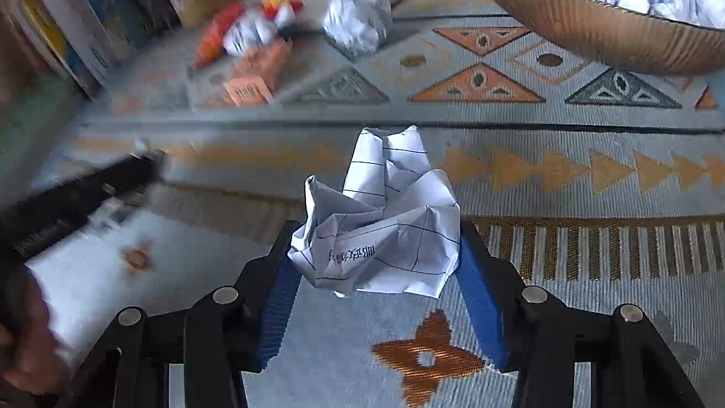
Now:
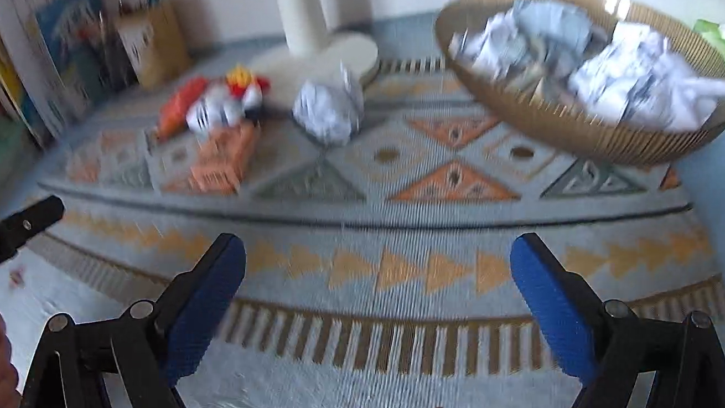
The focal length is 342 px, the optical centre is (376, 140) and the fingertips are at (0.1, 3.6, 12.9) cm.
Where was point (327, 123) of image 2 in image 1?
[354, 32]
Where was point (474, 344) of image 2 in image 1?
[484, 244]
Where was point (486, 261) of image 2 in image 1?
[505, 159]
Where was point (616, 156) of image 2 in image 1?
[641, 55]
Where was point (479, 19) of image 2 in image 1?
out of view
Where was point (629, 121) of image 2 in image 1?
[653, 17]
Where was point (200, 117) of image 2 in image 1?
[236, 40]
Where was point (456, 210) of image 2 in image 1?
[478, 110]
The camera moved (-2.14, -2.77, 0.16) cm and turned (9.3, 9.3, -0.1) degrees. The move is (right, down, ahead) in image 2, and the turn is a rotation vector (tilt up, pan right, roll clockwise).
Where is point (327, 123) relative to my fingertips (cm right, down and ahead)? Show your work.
Match in image 1: (354, 32)
Lens distortion: too large to triangulate
Estimated depth ≈ 25.0 cm
Right of the camera = (x - centre x) * depth / focal length = (327 - 376) * 25.0 / 342 = -3.6 cm
Down from the camera = (y - centre y) * depth / focal length = (123 - 140) * 25.0 / 342 = -1.2 cm
Offset = (right, down, depth) - fingertips = (-3.6, -1.2, 25.0) - (0.1, 3.6, 12.9) = (-3.7, -4.8, 12.1) cm
Would closing now pinch that exact spot? no
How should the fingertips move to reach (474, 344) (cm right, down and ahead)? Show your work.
Match in image 1: (484, 244)
Lens distortion: too large to triangulate
Estimated depth ≈ 13.5 cm
Right of the camera ≈ 4.6 cm
Down from the camera ≈ 9.6 cm
Offset = (right, down, depth) - fingertips = (4.6, 9.6, 13.5) - (0.1, 3.6, 12.9) = (4.5, 6.0, 0.6) cm
Would closing now pinch that exact spot? no
